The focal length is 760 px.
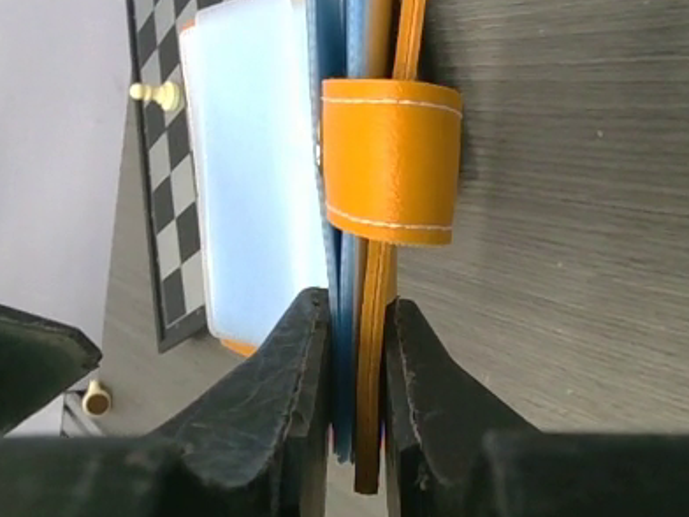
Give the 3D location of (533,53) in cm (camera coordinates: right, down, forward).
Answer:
(7.9, -8.6, 31.1)

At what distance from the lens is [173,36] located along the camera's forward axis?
22.21 inches

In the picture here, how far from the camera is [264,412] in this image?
0.089m

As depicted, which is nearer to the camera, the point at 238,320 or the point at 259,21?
the point at 259,21

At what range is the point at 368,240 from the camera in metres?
0.118

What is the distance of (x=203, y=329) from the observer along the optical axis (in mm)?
554

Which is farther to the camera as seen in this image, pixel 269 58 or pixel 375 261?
pixel 269 58

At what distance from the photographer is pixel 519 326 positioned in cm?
31.3

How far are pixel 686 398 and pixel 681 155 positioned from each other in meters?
0.083

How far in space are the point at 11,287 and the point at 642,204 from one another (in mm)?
625

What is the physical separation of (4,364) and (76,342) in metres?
0.033

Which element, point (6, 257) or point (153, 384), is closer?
point (153, 384)

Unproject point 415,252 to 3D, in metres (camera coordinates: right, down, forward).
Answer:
(0.035, -0.003, 0.368)

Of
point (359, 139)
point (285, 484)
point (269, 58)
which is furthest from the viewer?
point (269, 58)

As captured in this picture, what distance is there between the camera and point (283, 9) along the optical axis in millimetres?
186

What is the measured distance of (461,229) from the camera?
1.125ft

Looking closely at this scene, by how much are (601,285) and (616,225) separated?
0.076ft

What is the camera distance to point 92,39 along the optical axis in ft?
2.372

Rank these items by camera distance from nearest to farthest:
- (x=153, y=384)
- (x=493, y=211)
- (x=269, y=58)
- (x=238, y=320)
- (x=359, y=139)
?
(x=359, y=139), (x=269, y=58), (x=238, y=320), (x=493, y=211), (x=153, y=384)

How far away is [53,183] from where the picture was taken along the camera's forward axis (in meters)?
0.732

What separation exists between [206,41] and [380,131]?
122 millimetres

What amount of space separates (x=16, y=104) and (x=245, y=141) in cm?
57.5

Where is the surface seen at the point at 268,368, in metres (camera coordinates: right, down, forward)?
(-0.010, 0.015, 0.105)
